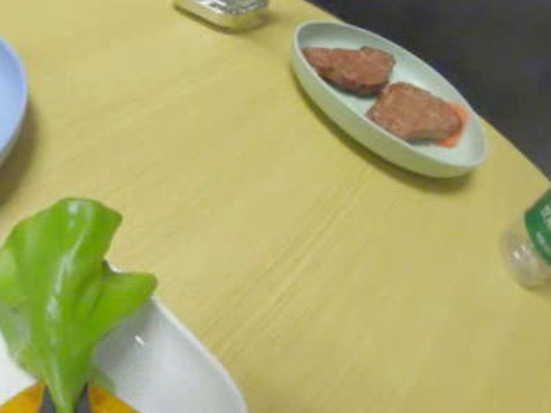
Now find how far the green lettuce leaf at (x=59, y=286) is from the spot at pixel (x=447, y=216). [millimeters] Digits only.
315

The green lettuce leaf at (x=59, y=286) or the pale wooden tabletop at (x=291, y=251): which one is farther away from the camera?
pale wooden tabletop

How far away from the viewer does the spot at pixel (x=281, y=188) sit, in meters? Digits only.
0.309

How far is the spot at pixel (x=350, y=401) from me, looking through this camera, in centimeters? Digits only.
23.4

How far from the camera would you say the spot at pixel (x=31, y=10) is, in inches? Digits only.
13.5

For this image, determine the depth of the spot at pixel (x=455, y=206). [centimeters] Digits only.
37.4

